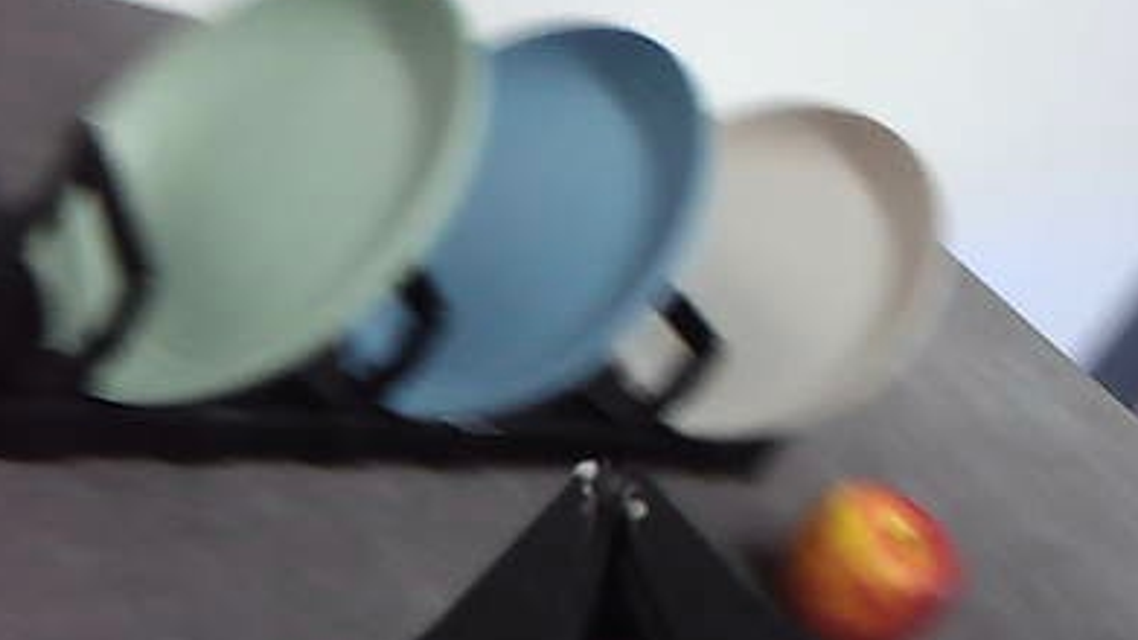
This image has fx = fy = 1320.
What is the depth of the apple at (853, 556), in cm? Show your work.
Actual size ≈ 6.7 cm
Endpoints: (809, 512), (924, 627)
Apparent size = √((924 - 809)² + (627 - 512)²) = 163 px
Depth = focal length × actual size / apparent size = 1320 × 6.7 / 163 = 54.3 cm
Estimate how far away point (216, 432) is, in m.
0.491
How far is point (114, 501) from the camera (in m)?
0.459
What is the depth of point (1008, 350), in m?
1.037
